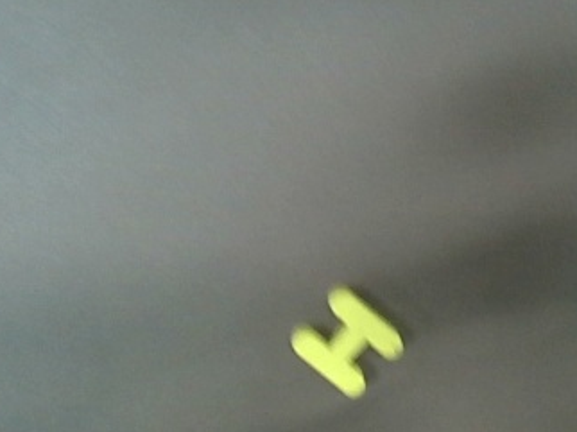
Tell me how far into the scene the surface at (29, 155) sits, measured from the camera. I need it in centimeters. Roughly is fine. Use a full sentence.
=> Seen from the camera, the surface at (29, 155) lies at a depth of 25 cm.
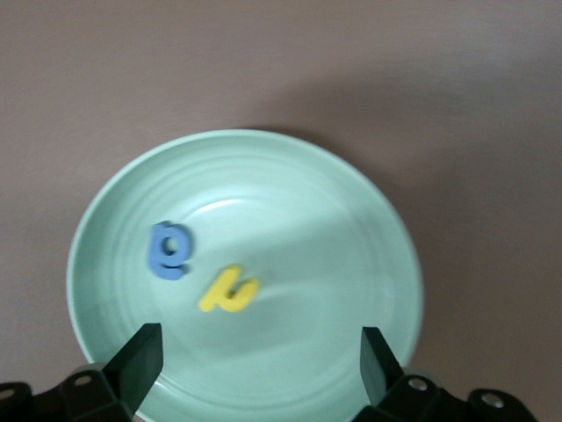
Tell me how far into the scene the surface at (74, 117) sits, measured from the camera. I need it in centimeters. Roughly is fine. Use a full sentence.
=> Seen from the camera, the surface at (74, 117) lies at a depth of 20 cm.
